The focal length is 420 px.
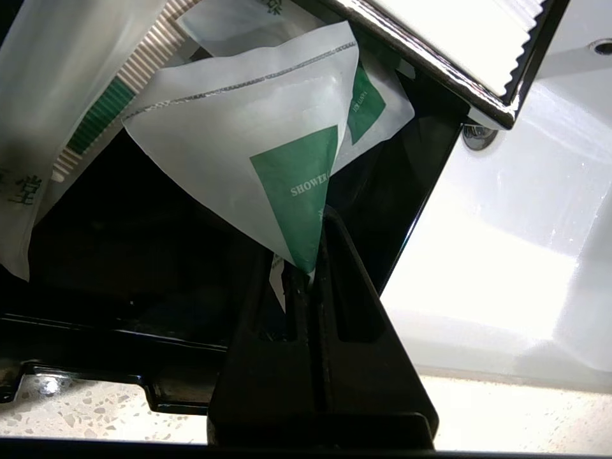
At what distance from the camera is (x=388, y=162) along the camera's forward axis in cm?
19.4

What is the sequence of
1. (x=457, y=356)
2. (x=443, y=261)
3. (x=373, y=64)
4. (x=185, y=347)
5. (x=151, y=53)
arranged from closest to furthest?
(x=151, y=53) → (x=373, y=64) → (x=185, y=347) → (x=457, y=356) → (x=443, y=261)

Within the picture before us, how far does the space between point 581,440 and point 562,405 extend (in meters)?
0.059

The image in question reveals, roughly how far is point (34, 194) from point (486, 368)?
431 mm

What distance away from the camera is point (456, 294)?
1.646 feet

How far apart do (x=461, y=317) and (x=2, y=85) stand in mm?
471

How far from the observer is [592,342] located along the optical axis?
1.815 feet

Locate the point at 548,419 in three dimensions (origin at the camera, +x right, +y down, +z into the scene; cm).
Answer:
(24.8, 19.6, 44.9)

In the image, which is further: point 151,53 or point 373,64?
point 373,64

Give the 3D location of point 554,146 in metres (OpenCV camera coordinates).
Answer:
(0.329, -0.111, 0.587)

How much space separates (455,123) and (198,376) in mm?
147

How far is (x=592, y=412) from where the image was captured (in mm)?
497

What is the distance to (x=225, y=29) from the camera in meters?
0.140

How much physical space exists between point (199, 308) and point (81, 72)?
10.9 centimetres

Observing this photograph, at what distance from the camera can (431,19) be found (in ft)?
0.455

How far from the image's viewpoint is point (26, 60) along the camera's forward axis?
4.39 inches

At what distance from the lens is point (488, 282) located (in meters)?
0.537

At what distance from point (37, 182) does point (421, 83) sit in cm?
13.4

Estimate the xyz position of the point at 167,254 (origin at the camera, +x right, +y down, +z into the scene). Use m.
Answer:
(-0.060, 0.011, 0.172)

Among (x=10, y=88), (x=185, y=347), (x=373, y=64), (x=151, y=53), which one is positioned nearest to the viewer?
(x=10, y=88)

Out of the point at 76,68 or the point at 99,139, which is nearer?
the point at 76,68

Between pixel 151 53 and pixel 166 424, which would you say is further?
pixel 166 424

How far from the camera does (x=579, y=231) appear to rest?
1.980ft
